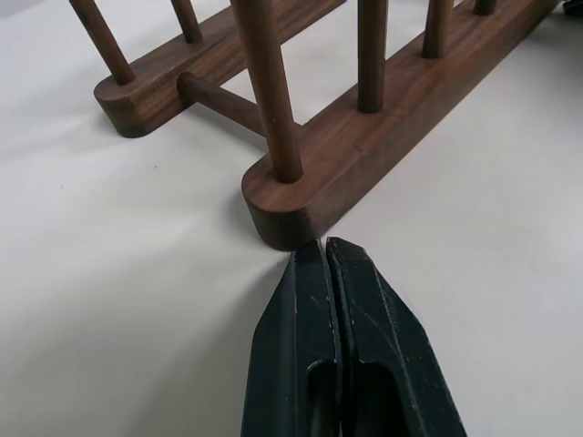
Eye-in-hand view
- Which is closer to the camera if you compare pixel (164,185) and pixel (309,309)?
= pixel (309,309)
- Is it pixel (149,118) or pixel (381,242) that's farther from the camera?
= pixel (149,118)
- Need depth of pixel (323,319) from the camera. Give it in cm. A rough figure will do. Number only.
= 7
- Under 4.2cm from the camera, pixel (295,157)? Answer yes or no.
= no
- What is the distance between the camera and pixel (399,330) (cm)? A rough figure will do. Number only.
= 6
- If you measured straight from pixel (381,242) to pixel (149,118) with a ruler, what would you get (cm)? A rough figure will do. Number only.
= 11
